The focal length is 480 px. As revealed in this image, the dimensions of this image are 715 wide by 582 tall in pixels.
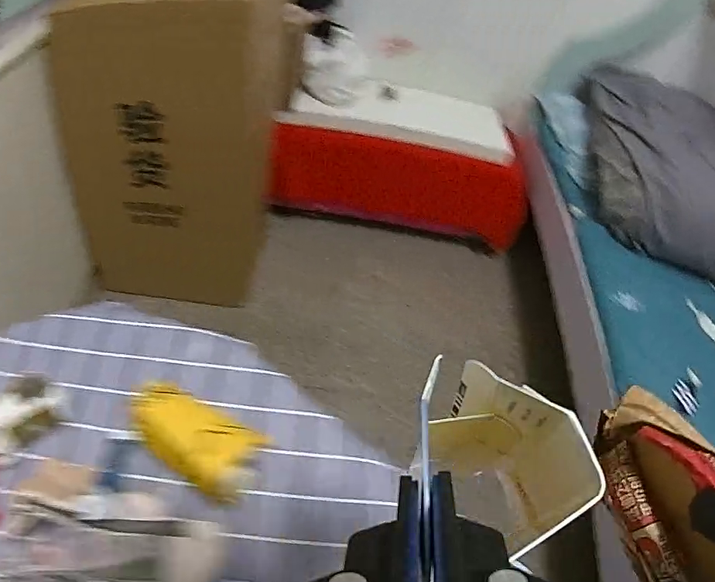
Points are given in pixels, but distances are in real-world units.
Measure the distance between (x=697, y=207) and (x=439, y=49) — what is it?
918 mm

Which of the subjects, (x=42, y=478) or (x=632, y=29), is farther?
(x=632, y=29)

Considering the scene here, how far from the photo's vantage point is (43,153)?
849 millimetres

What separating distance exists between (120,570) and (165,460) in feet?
0.291

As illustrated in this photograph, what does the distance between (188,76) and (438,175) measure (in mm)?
779

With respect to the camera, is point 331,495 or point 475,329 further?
point 475,329

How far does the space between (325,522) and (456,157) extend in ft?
3.857

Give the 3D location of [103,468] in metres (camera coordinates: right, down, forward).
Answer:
(-0.197, 0.123, 0.304)

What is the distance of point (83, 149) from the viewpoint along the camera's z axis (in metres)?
0.909

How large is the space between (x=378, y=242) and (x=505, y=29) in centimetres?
82.1

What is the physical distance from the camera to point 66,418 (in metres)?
0.324

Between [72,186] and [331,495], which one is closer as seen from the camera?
[331,495]

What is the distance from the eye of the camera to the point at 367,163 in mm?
1331

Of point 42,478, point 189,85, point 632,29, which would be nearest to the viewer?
point 42,478

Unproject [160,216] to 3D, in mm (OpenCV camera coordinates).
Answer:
(-468, -188, 1057)

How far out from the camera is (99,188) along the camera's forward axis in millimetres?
992

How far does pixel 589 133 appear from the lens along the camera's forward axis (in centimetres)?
124.3

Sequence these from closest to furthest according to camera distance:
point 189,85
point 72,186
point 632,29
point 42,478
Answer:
point 42,478 → point 189,85 → point 72,186 → point 632,29

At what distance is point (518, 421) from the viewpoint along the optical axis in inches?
4.93

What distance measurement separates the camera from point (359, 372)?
121.2 cm

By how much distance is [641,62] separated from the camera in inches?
50.17

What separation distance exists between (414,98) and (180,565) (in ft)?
4.780

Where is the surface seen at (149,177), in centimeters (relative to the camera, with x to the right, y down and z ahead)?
(-46.4, -26.5, 97.2)
